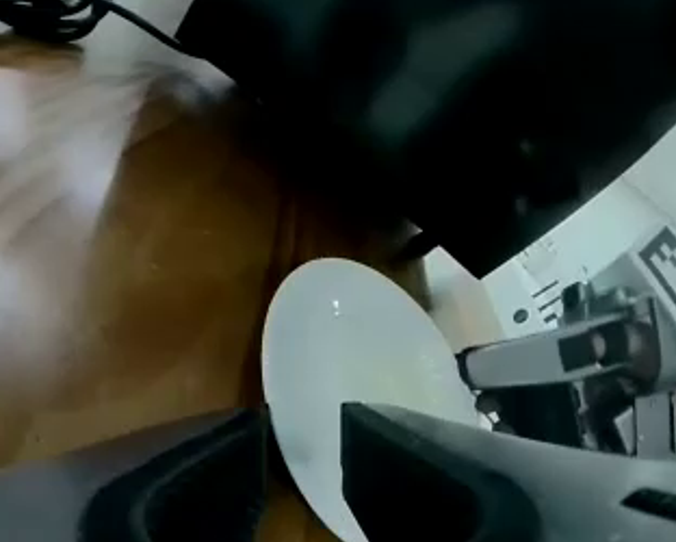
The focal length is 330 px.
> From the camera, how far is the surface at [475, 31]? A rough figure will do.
About 245 millimeters.
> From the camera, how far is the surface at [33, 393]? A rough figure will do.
About 94 millimeters.
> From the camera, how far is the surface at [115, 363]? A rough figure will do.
About 124 millimeters.
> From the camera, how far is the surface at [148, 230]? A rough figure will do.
About 169 millimeters.
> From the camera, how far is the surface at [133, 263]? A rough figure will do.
About 153 millimeters.
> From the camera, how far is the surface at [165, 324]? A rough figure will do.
About 150 millimeters.
